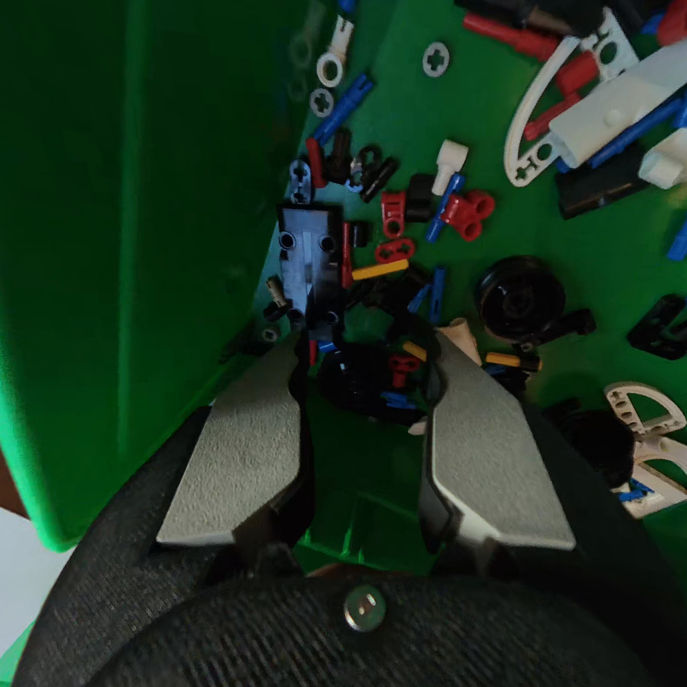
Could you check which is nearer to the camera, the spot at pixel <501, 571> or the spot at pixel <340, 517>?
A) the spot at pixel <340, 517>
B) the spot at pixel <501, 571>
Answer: B)
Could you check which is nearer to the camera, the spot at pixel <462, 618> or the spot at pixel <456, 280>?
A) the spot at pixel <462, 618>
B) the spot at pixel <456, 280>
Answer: A)
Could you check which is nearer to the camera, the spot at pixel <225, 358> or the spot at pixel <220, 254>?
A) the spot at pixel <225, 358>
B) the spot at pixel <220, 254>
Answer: B)
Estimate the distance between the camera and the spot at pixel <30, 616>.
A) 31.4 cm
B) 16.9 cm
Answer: A)
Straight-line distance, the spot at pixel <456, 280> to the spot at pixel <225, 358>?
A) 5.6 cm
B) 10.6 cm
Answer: B)
